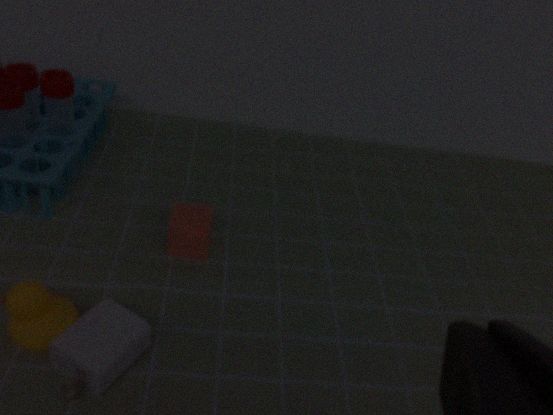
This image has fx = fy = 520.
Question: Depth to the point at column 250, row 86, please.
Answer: 0.675 m

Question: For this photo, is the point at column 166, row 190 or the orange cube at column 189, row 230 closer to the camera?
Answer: the orange cube at column 189, row 230

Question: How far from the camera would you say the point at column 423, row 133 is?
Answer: 0.714 m

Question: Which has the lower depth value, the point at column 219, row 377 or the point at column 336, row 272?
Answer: the point at column 219, row 377

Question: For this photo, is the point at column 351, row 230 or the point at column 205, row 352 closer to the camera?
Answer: the point at column 205, row 352

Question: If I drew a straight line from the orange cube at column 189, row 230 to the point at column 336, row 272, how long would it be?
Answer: 0.146 m

